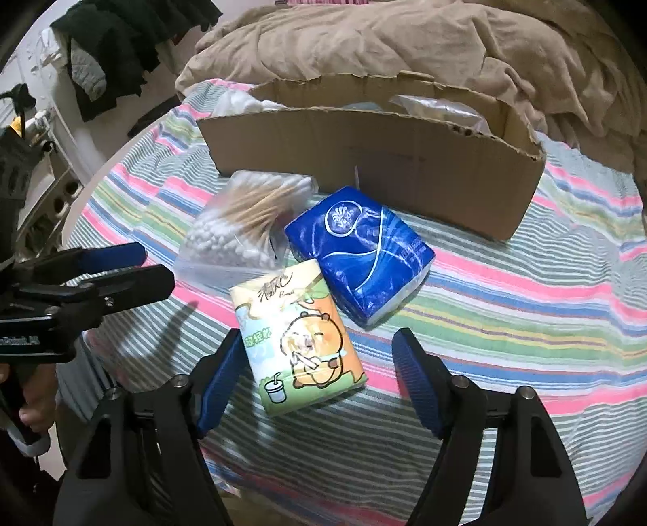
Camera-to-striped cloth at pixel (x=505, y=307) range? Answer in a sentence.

From where the picture was taken, the striped cloth at pixel (x=505, y=307) is about 4.6 inches away.

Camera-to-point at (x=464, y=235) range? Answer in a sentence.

From where the picture was taken, the point at (x=464, y=235) is about 5.7 inches away.

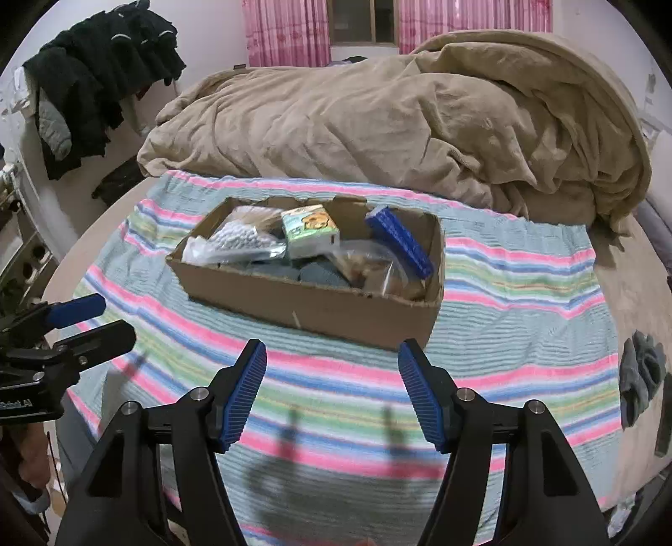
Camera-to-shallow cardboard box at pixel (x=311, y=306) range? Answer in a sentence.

From where the picture was taken, the shallow cardboard box at pixel (x=311, y=306) is about 7.7 inches away.

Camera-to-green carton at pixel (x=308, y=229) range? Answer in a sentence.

From where the picture was taken, the green carton at pixel (x=308, y=229) is about 8.8 inches away.

